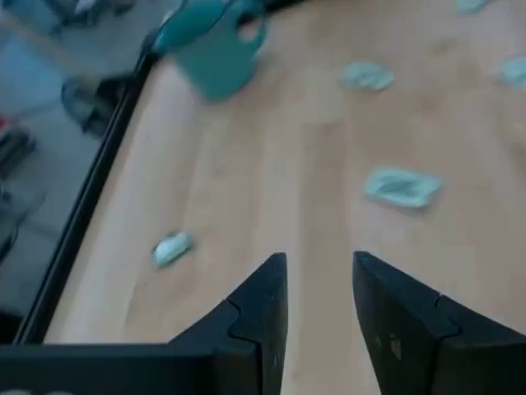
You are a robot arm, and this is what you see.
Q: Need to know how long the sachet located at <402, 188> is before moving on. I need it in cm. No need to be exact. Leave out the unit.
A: 6
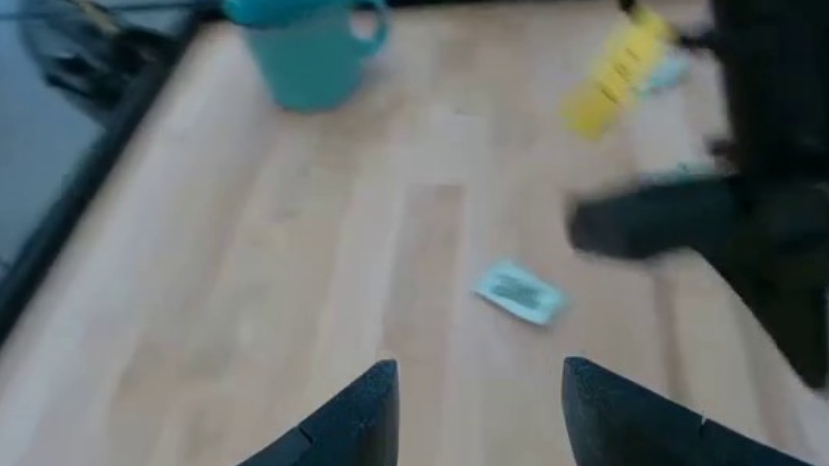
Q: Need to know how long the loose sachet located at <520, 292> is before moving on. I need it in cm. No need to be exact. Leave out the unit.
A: 6
